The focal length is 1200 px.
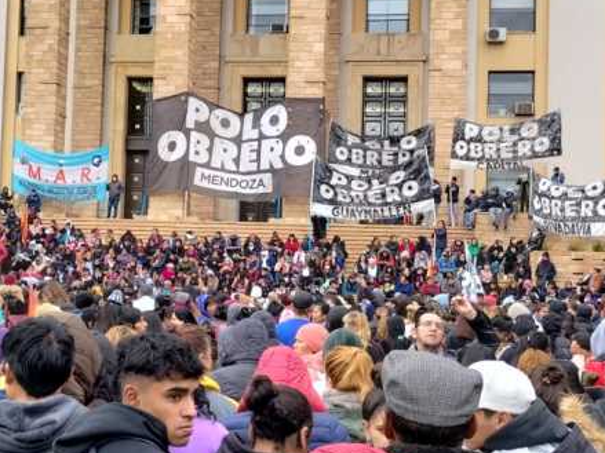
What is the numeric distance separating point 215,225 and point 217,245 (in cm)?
530

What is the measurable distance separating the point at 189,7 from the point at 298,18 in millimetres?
3436

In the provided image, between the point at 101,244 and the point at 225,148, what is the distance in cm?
743

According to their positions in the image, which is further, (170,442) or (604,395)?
(604,395)

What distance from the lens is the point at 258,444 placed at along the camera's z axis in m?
4.33

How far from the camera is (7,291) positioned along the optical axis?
1057 centimetres

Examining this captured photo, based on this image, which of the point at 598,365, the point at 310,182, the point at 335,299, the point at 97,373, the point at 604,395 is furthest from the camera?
the point at 310,182

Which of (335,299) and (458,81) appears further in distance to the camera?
(458,81)

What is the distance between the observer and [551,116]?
98.2 ft

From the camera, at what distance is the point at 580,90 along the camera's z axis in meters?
39.4

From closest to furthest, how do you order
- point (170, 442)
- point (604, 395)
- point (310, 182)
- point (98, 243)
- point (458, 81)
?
point (170, 442)
point (604, 395)
point (310, 182)
point (98, 243)
point (458, 81)

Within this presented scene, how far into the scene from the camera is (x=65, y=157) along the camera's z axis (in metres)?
31.3

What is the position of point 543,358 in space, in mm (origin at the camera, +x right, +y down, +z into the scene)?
(1326, 728, 6684)

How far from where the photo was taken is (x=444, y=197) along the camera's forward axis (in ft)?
121

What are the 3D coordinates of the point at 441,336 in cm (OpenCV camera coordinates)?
(96, 76, 837)

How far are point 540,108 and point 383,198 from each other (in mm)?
15903

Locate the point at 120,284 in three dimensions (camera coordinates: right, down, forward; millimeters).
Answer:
(-3074, 979, 20097)

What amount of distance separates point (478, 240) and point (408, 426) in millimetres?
31043

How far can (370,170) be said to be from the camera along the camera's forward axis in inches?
1004

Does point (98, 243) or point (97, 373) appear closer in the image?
point (97, 373)

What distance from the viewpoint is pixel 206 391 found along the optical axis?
5420 millimetres

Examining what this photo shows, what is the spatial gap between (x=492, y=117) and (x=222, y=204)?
9358 millimetres

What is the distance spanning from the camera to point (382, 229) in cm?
3420
